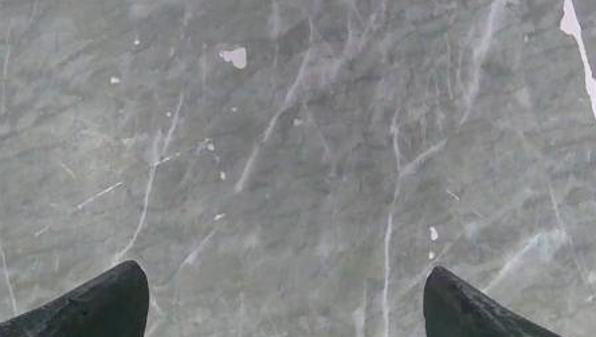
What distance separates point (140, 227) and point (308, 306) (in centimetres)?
9.3

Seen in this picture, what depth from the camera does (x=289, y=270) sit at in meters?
0.288

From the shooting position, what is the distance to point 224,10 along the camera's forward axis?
1.014 feet

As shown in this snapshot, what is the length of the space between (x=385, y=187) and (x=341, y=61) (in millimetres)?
70

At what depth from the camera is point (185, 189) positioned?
0.966 ft

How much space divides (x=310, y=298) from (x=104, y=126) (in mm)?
137

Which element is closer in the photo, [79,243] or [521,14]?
[79,243]

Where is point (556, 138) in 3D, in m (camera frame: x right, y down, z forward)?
(0.135, -0.015, 0.300)

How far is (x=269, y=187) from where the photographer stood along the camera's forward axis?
11.61 inches

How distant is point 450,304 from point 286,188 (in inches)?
7.06

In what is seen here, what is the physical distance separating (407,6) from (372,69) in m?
0.039

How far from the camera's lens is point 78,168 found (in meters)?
0.296

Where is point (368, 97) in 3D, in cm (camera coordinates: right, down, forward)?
(3.7, -3.6, 30.3)

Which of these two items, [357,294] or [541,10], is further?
[541,10]

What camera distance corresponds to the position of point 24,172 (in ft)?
0.968

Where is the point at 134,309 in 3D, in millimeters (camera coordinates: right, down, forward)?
(-39, 34, 137)

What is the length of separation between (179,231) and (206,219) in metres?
0.015

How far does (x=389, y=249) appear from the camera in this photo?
291mm

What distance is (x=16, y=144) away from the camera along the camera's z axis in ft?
0.976

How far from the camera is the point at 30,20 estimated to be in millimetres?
307

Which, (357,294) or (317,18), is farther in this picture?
(317,18)
